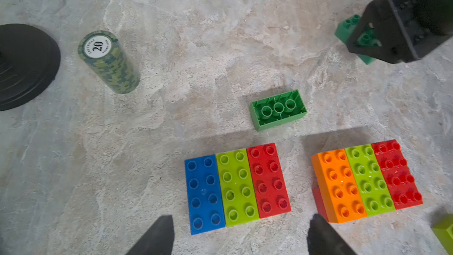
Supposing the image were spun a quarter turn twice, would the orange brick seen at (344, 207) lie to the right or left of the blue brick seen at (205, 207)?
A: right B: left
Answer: B
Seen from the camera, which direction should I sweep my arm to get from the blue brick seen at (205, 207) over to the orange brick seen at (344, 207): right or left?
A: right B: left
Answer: A
